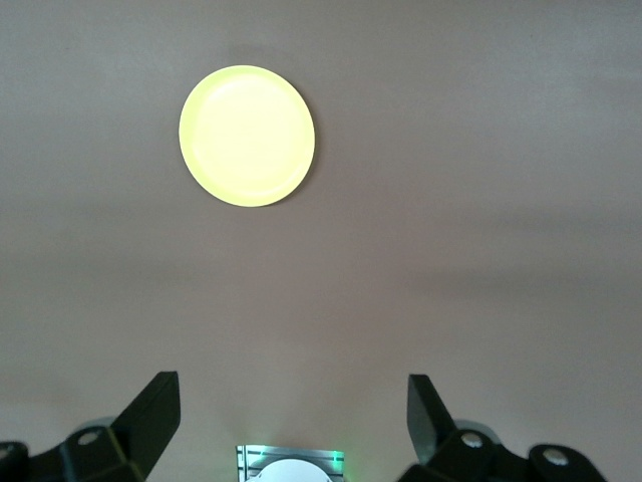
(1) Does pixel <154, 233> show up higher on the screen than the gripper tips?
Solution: Yes.
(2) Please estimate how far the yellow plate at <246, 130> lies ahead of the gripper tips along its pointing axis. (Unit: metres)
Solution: 0.393 metres.
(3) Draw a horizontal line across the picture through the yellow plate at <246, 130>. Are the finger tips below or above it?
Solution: Below.
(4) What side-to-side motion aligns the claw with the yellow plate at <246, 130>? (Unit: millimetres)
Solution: Left by 92 millimetres.
